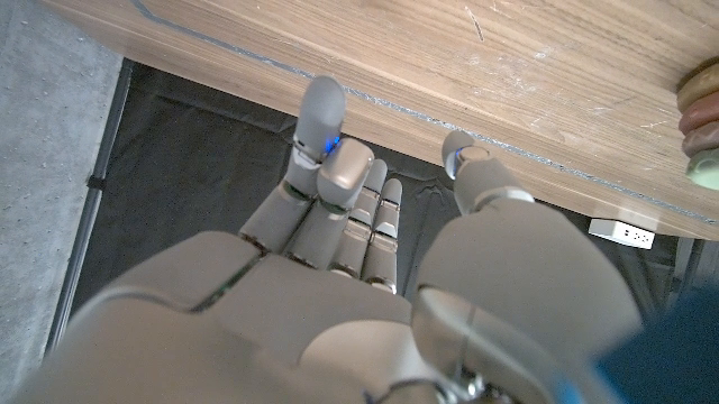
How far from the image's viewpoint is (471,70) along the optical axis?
252mm

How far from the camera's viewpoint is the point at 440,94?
31.5 centimetres

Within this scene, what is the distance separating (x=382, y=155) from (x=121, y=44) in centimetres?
54.9

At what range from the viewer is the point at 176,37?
0.369 meters

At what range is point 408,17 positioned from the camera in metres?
0.210

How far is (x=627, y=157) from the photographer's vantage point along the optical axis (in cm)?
33.3

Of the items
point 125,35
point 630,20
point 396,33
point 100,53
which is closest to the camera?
point 630,20

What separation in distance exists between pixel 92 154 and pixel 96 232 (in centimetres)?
16.4

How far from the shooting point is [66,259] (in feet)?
1.847

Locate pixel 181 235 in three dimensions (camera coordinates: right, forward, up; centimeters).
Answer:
(-42.6, 58.7, -5.2)

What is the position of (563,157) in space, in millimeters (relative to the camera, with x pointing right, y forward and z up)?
(312, 391, 77)

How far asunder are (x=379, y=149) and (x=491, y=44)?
437 millimetres

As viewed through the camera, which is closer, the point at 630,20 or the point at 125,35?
the point at 630,20

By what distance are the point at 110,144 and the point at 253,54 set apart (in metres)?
0.475

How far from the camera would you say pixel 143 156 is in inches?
22.68

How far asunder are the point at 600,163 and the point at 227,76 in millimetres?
638

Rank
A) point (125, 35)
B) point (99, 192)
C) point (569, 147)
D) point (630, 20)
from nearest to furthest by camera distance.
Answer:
point (630, 20) → point (569, 147) → point (125, 35) → point (99, 192)

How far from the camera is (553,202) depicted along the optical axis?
69.8 cm

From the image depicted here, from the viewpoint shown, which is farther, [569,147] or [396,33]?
[569,147]

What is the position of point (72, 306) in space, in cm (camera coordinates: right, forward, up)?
(-66.8, 57.6, -20.4)

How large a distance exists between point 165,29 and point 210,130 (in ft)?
0.826

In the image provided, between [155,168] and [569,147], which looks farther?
[155,168]

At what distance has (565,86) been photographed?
0.236m
